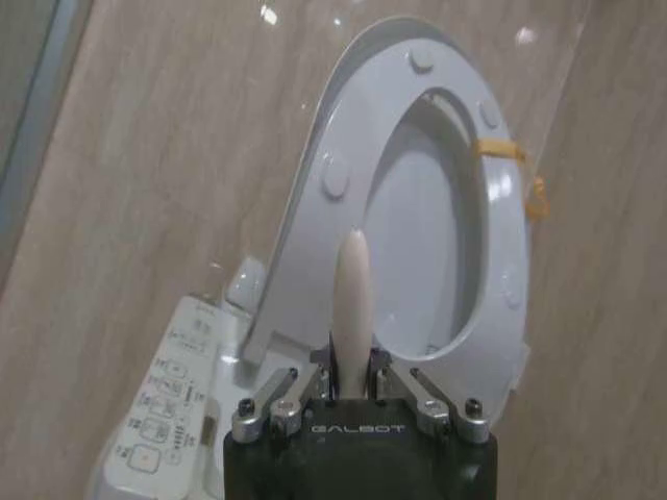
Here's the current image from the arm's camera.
Out of pixel (168, 242) and pixel (303, 279), closest to the camera is pixel (303, 279).
Looking through the camera, pixel (652, 210) is about 67 centimeters away.
The straight-line distance between pixel (97, 360) and pixel (241, 472) is 71 centimeters.
Seen from the camera, pixel (241, 472) lies at a depth of 11 centimeters.
